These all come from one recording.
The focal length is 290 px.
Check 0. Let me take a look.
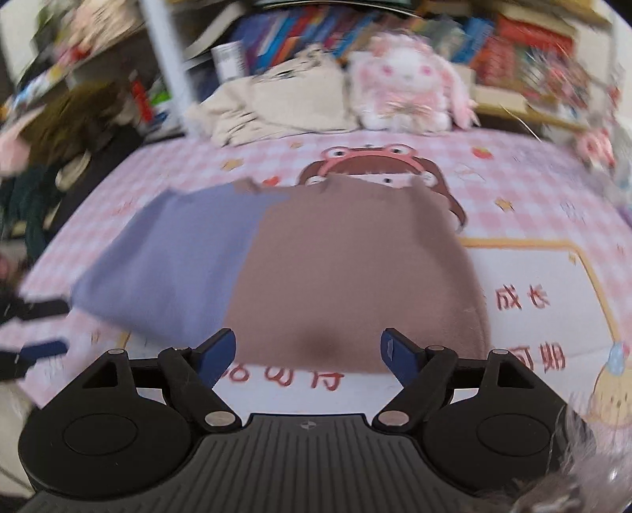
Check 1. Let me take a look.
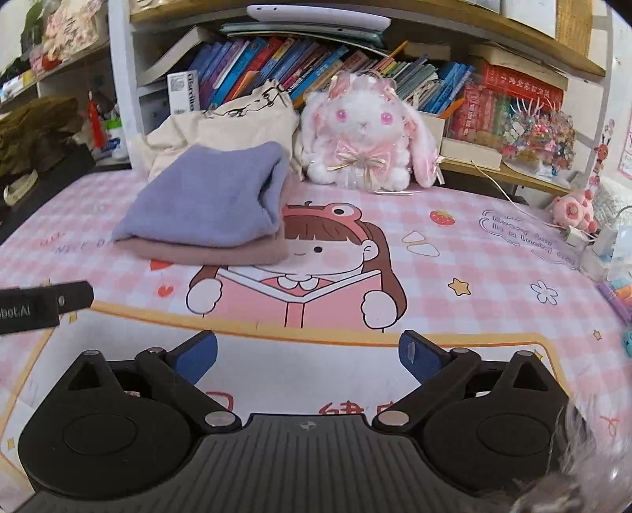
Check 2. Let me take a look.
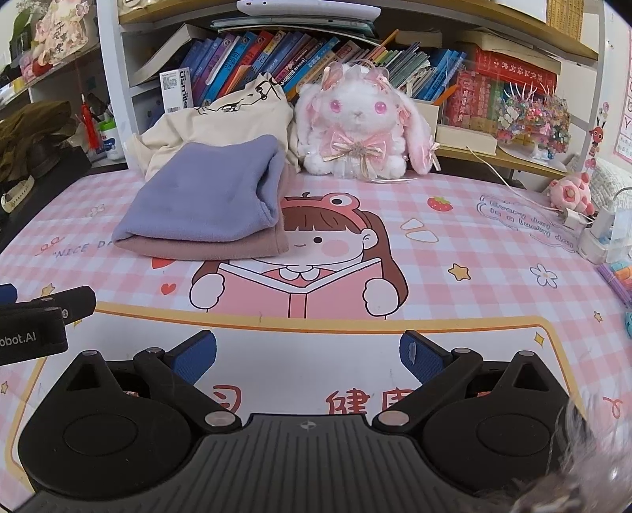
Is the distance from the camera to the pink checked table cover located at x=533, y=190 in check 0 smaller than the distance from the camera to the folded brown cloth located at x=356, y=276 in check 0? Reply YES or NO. NO
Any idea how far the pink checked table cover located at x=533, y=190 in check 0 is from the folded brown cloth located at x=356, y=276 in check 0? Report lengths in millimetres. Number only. 310
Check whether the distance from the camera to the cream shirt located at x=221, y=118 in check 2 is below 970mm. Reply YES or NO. YES
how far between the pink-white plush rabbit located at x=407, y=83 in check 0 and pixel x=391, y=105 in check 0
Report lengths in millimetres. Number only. 48
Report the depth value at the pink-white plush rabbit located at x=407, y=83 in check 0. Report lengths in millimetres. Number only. 378
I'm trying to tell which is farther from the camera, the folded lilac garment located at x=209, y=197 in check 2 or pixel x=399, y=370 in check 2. folded lilac garment located at x=209, y=197 in check 2
